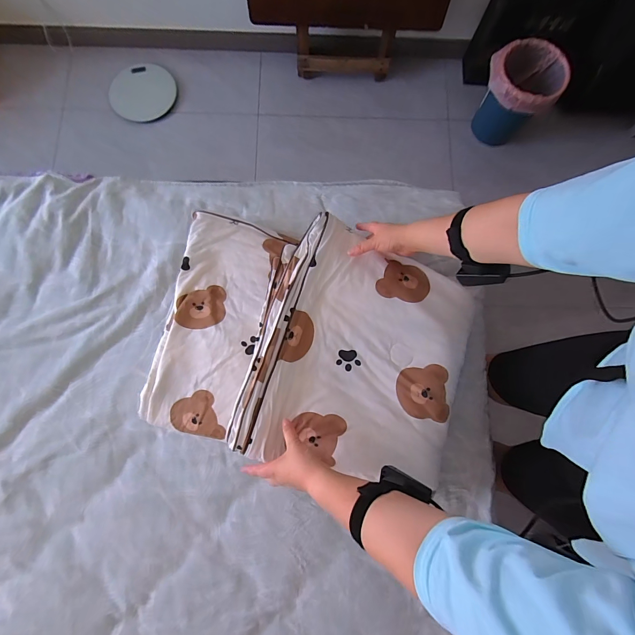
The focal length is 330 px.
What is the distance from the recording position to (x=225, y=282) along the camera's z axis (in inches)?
27.90

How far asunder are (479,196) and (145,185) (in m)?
1.353

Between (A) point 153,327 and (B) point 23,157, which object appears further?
(B) point 23,157

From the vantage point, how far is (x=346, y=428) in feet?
1.964

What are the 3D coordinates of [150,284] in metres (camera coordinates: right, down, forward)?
(-0.371, -0.073, 0.744)

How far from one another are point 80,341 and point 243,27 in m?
1.427

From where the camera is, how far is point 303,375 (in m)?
0.617

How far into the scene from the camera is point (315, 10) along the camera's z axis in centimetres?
128.6

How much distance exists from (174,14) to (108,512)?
1784 millimetres

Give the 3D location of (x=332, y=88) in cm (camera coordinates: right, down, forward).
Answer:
(6.6, -102.1, 148.8)

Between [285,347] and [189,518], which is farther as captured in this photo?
[189,518]

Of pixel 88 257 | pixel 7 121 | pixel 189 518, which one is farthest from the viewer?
pixel 7 121

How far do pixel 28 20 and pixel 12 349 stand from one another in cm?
164.4

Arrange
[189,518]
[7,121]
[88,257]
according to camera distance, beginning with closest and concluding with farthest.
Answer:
[189,518], [88,257], [7,121]

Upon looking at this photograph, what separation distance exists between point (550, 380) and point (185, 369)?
2.397ft

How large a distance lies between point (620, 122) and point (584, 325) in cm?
86.8

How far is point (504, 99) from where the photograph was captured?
1201 mm

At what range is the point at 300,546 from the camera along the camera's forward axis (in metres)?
0.672

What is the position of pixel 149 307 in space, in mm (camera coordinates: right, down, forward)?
(-376, -23, 748)

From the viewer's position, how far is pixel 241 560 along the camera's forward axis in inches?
26.12

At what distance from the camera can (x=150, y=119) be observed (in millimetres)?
1444

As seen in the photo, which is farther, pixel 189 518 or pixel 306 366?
pixel 189 518

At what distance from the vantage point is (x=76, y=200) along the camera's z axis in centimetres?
78.4
